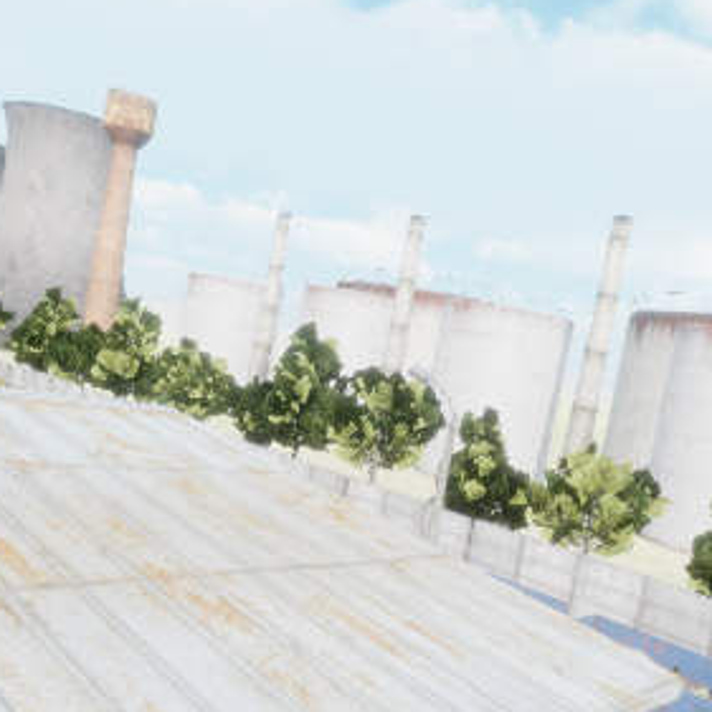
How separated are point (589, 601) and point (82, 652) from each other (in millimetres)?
31483

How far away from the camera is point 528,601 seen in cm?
764

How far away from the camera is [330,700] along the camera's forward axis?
486 centimetres

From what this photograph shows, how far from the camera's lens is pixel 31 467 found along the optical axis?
26.5 ft

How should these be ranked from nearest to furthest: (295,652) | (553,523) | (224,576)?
(295,652) → (224,576) → (553,523)

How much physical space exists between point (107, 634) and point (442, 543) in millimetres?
34819

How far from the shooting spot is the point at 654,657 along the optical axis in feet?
91.0

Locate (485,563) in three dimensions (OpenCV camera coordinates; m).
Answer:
(6.06, 9.87, 36.77)

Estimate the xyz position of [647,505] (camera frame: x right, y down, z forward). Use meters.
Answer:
(13.05, 6.85, 35.17)

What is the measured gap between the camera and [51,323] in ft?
256

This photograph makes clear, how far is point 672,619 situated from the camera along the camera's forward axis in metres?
30.1

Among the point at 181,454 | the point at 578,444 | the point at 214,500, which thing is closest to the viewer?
the point at 214,500

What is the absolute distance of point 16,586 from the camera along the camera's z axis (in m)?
5.42

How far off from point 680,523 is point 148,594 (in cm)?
6109

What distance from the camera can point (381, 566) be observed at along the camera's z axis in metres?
7.64

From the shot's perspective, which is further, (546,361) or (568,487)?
(546,361)

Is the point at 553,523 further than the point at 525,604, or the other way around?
the point at 553,523

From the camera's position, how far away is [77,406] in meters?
11.2

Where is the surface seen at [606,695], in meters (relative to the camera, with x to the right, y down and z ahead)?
(1.92, 2.62, 5.89)

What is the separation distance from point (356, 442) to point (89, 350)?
124 feet

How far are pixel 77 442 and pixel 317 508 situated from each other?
2.88 meters

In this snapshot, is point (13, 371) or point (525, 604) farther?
point (13, 371)

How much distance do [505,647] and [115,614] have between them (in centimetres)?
308
